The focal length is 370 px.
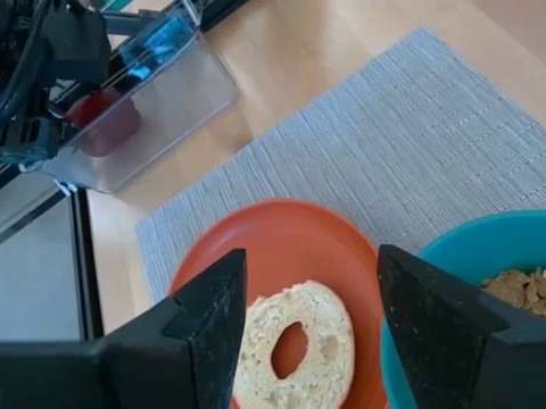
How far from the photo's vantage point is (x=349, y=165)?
33.2 centimetres

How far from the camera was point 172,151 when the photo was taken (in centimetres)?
44.3

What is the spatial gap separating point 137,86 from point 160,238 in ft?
0.515

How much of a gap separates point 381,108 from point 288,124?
0.093 m

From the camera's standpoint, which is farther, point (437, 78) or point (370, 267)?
point (437, 78)

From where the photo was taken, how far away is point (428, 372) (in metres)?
0.079

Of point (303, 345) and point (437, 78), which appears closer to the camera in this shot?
point (303, 345)

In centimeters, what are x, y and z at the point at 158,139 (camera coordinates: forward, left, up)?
(43.2, 13.4, 7.6)

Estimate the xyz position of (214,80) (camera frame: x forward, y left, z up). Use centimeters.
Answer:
(39.3, 6.2, 13.3)

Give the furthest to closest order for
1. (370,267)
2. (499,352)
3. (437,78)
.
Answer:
1. (437,78)
2. (370,267)
3. (499,352)

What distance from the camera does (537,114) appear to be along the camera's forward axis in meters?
0.279

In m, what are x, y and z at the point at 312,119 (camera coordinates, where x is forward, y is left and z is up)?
(0.368, -0.039, 0.084)

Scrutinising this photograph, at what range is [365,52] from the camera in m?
0.370

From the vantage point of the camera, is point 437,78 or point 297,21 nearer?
point 437,78

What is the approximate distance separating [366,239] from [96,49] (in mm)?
273

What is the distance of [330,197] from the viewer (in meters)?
0.329

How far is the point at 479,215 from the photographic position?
0.271 meters

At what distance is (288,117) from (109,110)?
0.588ft

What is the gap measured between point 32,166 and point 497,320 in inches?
15.62

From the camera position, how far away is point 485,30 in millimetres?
322

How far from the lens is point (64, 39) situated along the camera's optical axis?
1.005ft

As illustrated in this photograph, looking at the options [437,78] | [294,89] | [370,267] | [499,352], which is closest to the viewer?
[499,352]

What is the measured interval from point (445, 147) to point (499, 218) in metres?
0.114
